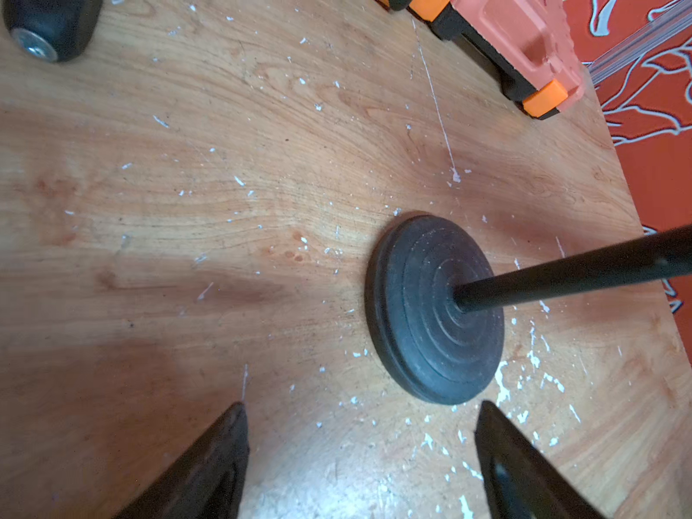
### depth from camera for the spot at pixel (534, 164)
334 mm

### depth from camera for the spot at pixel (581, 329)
295 mm

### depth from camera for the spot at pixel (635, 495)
270 mm

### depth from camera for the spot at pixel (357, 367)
155 mm

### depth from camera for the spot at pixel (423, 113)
241 mm

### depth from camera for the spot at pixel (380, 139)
207 mm

